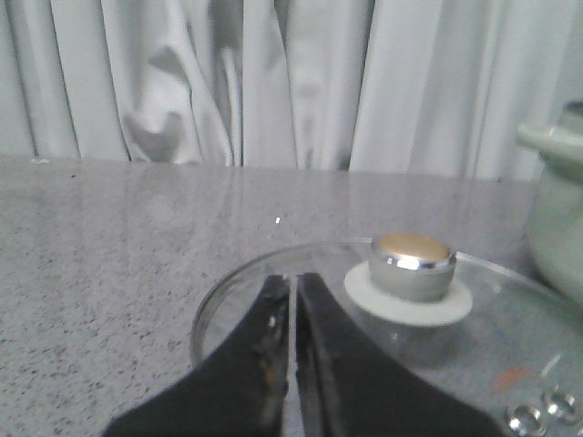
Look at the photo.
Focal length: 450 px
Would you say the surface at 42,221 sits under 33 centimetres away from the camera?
nope

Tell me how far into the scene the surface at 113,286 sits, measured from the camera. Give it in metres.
0.319 metres

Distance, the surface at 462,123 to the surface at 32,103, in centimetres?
58.9 centimetres

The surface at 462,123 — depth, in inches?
24.8 inches

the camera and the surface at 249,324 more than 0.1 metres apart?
nope

